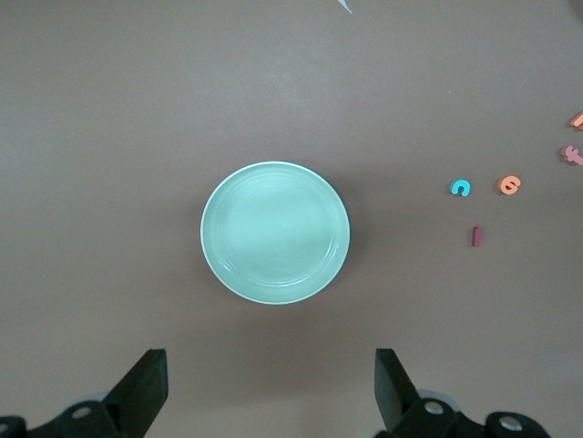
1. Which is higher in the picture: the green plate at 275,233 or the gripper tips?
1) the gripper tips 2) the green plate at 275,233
2) the green plate at 275,233
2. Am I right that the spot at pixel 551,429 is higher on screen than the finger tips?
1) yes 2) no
2) no
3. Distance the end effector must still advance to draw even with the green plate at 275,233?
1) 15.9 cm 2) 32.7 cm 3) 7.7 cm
2) 32.7 cm
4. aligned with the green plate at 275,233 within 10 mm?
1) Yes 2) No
2) No
